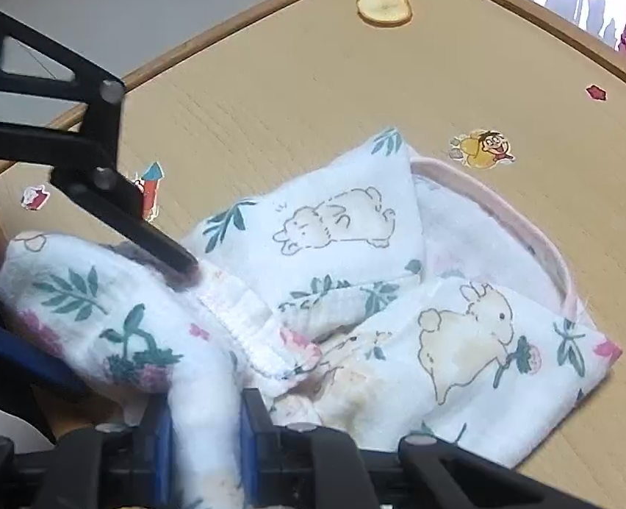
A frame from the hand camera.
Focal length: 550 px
Pixel x=581, y=176 lies at roughly 26.5 cm from the camera.
Pixel x=490, y=30 lies at roughly 33.6 cm from the camera.
Pixel x=214, y=468 lies at roughly 12.4 cm from the camera.
Pixel x=243, y=134 lies at roughly 29.7 cm from the camera.
Pixel x=311, y=83 lies at roughly 31.6 cm from the camera.
Pixel x=198, y=58 lies at roughly 34.3 cm from the camera.
